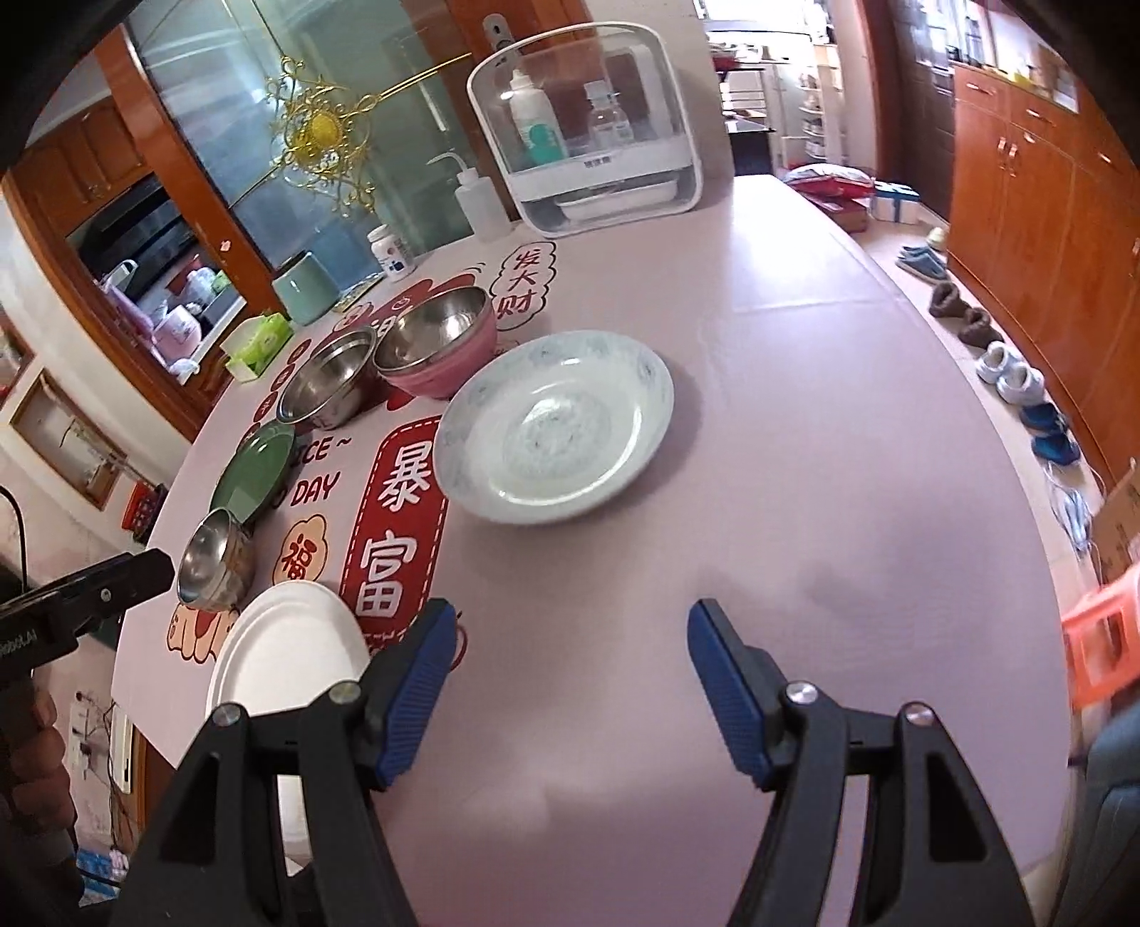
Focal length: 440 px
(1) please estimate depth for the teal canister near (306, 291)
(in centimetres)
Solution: 65.2 centimetres.
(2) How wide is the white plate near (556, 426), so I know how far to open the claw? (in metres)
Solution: 0.175 metres.
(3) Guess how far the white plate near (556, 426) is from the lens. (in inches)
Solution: 12.5 inches.
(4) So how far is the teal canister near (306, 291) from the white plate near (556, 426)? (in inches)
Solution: 26.9 inches.
